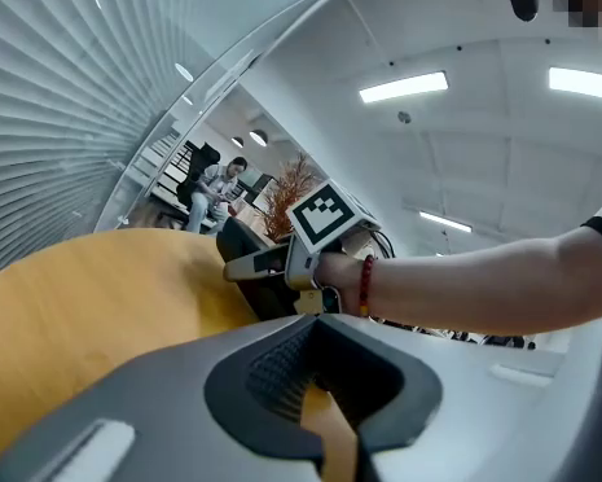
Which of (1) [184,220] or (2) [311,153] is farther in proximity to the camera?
(2) [311,153]

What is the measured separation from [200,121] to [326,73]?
8.574 ft

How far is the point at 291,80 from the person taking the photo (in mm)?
2852

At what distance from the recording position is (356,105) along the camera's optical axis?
339.6 cm

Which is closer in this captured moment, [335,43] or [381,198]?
[335,43]

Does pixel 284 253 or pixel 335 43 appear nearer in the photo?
pixel 284 253

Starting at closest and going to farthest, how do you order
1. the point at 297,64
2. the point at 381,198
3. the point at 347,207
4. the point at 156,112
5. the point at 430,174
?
1. the point at 347,207
2. the point at 156,112
3. the point at 297,64
4. the point at 430,174
5. the point at 381,198

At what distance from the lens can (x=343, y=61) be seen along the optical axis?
2.52m

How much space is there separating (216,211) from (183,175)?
1154 mm

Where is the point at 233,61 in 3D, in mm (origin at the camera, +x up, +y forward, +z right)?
(1144, 936, -467)

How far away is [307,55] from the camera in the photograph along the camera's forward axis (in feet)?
8.63

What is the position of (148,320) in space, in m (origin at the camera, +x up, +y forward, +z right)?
(-0.068, 0.138, -0.127)

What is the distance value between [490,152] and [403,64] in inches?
82.57

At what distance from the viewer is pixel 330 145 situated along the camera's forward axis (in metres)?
3.78

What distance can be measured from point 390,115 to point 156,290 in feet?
14.43

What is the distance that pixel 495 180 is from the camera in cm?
259.3

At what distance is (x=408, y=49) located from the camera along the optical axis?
1716mm

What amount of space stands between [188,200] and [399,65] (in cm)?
357.9

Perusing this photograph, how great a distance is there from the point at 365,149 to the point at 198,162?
3.86 meters

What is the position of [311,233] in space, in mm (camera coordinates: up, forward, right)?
(8, 219, 11)

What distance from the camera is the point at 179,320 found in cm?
16.7

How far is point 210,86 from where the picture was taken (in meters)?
1.00

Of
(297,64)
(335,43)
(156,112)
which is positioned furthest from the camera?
(297,64)
